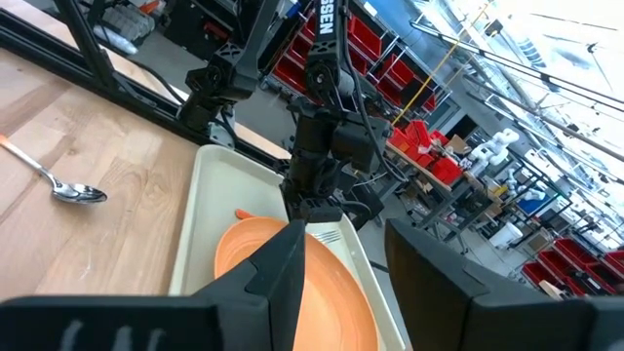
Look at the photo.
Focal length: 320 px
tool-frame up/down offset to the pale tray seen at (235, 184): down: 13.6 centimeters
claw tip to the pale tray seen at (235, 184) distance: 42.8 centimeters
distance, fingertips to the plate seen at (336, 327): 34.8 centimeters
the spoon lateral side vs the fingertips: left
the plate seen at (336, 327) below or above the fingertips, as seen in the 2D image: below
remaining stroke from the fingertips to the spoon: 18.6 centimeters
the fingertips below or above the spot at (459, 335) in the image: above
